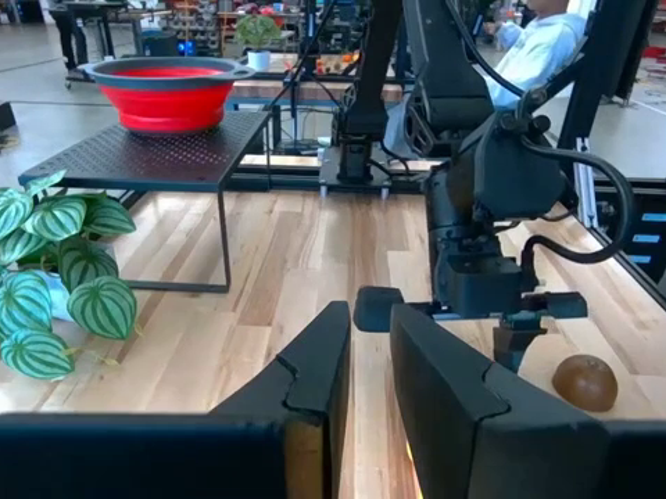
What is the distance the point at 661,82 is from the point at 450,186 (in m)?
6.205

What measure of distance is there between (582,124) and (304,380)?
0.813 meters

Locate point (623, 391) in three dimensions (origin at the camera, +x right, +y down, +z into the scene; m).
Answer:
(0.269, 0.132, 0.412)

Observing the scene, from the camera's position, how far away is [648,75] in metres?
5.175

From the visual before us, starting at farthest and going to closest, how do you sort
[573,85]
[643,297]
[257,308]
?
[573,85], [643,297], [257,308]

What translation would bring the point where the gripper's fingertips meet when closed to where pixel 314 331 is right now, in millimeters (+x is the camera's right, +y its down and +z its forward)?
(-14, -4, -21)

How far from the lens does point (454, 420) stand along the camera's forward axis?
66 millimetres

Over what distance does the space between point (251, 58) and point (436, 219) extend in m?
1.935

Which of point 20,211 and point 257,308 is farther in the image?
point 257,308

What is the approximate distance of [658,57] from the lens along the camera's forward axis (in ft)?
17.082

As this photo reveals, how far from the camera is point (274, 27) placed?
2022mm

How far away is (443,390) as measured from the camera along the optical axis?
0.228ft

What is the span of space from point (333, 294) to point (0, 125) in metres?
4.789

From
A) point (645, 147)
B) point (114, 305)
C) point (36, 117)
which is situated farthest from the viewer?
point (36, 117)

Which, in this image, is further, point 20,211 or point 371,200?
point 371,200

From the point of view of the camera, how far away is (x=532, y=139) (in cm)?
31.4

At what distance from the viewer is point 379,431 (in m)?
0.368

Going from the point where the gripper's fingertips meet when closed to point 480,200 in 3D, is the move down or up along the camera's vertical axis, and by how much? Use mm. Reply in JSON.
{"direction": "up", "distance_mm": 53}

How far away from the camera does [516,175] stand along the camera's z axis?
30.7 cm

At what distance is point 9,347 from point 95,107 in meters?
5.433

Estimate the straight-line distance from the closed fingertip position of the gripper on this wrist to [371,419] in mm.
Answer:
296

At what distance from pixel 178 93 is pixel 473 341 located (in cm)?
45.5

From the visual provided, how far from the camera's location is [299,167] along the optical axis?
86.4 cm

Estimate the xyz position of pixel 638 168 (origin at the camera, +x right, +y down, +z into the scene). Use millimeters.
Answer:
(2219, -588, 3240)

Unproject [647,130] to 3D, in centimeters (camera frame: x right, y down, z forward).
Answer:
(289.6, -109.3, 411.7)

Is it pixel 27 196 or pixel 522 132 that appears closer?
pixel 522 132

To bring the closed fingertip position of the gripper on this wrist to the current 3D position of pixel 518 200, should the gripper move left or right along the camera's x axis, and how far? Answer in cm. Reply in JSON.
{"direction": "right", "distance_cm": 11.6}
